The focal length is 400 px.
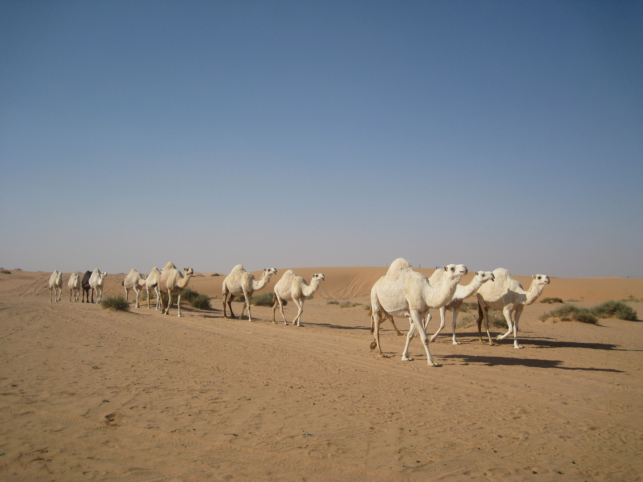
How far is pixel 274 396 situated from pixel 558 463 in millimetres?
3899

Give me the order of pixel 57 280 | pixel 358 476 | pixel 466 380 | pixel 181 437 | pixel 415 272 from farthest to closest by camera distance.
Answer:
pixel 57 280 > pixel 415 272 > pixel 466 380 > pixel 181 437 > pixel 358 476

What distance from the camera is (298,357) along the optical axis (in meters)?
9.72

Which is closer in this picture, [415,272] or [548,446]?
[548,446]

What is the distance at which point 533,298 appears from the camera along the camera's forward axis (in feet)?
38.1

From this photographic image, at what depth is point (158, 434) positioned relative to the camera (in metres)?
4.65

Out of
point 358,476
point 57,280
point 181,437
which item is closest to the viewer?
point 358,476

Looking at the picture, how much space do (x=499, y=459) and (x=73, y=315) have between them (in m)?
16.4

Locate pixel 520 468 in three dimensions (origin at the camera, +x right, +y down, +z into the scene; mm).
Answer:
(2082, 2381, 4160)

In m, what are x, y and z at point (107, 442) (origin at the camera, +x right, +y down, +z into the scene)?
(-2.35, 2.22, 4.37)

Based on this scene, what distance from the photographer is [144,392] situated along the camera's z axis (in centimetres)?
619

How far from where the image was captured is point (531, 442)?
4867 millimetres

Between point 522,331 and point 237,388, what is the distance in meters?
13.8

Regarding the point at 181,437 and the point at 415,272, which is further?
the point at 415,272

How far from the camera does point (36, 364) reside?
7.57 meters

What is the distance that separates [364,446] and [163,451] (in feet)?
7.24

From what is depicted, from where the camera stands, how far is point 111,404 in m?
5.58

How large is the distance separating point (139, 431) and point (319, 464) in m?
2.22

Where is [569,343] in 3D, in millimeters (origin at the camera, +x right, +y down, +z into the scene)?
(8128, 3373, 13023)

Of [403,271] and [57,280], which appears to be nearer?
[403,271]

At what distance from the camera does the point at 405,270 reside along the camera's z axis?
10.2 m

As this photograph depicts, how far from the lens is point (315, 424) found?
521 centimetres

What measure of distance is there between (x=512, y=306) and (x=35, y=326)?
14.7 m
